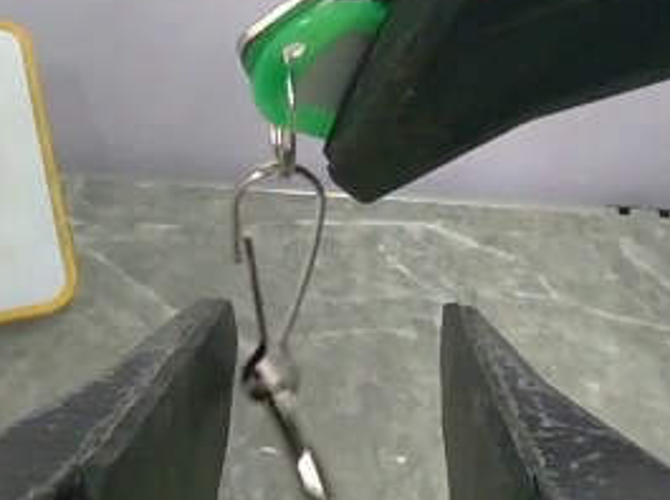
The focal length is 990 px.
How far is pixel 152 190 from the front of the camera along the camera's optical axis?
73.6 centimetres

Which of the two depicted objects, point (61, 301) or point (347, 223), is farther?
point (347, 223)

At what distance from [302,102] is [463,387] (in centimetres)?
4.5

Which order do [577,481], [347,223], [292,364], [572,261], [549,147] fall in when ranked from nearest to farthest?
[577,481], [292,364], [572,261], [347,223], [549,147]

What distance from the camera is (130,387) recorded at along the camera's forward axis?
10.7 centimetres

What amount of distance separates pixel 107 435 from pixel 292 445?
426 millimetres

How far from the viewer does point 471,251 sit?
65.9 centimetres

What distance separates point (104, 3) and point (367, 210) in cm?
25.3

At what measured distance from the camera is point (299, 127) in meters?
0.136

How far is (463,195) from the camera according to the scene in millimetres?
773

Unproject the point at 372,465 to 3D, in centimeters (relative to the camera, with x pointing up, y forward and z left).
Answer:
(-10.7, 49.8, -1.9)

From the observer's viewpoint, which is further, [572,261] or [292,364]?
[572,261]

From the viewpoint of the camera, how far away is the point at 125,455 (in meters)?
0.089

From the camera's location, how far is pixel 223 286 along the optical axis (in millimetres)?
631

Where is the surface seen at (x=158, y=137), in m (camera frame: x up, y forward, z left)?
(0.090, 0.794, 0.141)

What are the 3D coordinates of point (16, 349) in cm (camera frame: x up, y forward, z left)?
(-5.7, 58.1, 18.3)

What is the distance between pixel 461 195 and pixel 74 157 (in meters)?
0.317

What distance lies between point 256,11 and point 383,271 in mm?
225

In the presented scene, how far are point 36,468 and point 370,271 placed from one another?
1.828ft

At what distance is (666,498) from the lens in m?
0.077

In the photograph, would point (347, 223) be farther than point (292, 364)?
Yes

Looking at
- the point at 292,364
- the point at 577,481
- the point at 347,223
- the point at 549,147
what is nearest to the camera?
the point at 577,481

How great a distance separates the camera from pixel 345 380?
55.2cm
